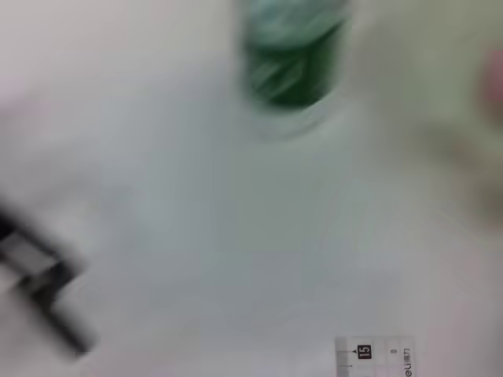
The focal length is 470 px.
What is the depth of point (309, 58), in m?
0.25
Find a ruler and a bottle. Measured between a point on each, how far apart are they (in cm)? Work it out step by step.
Ruler: at (365, 356), depth ≈ 23.7 cm
Bottle: at (292, 35), depth ≈ 24.0 cm
Offset across the image ≈ 16.4 cm
Depth offset = 24.0 − 23.7 = 0.3 cm
Total distance = √(offset across the image² + depth offset²) = √(16.4² + 0.3²) = 16.4 cm
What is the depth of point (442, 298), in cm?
24.7
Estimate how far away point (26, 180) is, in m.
0.29
